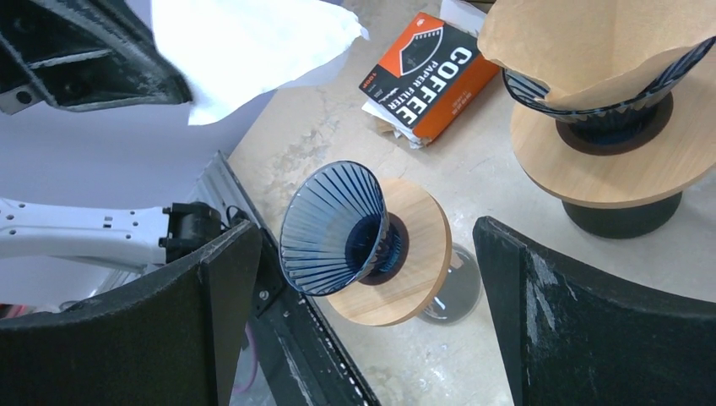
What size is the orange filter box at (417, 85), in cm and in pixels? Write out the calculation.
Real size ≈ 13.1 cm
Endpoints: (390, 115), (466, 33)
Size in pixels = √((466 - 390)² + (115 - 33)²) = 112 px
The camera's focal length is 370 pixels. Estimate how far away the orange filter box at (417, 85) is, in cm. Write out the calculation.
Depth = focal length × real size / size in pixels = 370 × 13.1 / 112 = 43.3 cm
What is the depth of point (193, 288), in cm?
9.4
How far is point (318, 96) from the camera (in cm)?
64.8
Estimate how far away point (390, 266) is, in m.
0.279
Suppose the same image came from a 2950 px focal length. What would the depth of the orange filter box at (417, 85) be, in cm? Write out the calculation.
Depth = focal length × real size / size in pixels = 2950 × 13.1 / 112 = 345.0 cm
